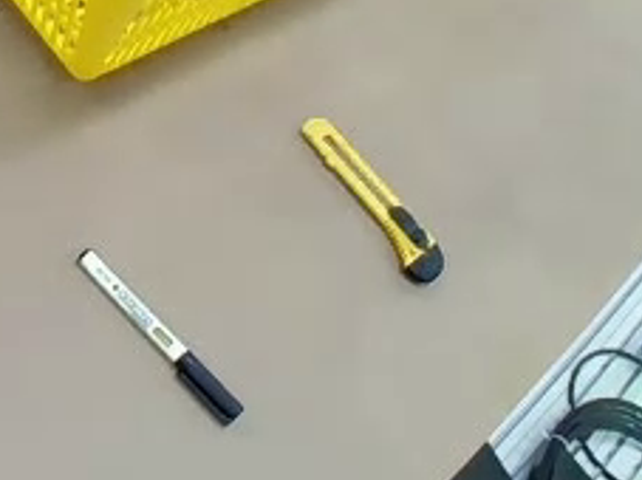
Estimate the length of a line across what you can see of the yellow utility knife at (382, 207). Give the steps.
True size ≈ 14.1 cm
Edge pixels: (319, 120), (434, 277)
Size in pixels = √((434 − 319)² + (277 − 120)²) = 195 px
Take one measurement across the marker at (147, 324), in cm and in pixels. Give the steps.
True size ≈ 13.7 cm
Edge pixels: (81, 254), (236, 419)
Size in pixels = √((236 − 81)² + (419 − 254)²) = 226 px
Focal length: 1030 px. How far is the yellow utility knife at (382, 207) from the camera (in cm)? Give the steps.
Depth = focal length × true size ÷ size in pixels = 1030 × 14.1 ÷ 195 = 74.5 cm
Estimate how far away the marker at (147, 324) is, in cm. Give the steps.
Depth = focal length × true size ÷ size in pixels = 1030 × 13.7 ÷ 226 = 62.4 cm
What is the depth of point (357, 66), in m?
0.798
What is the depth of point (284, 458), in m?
0.613
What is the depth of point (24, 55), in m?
0.680
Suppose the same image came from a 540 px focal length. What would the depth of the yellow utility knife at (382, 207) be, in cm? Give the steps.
Depth = focal length × true size ÷ size in pixels = 540 × 14.1 ÷ 195 = 39.0 cm
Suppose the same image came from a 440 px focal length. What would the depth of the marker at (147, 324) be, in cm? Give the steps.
Depth = focal length × true size ÷ size in pixels = 440 × 13.7 ÷ 226 = 26.7 cm
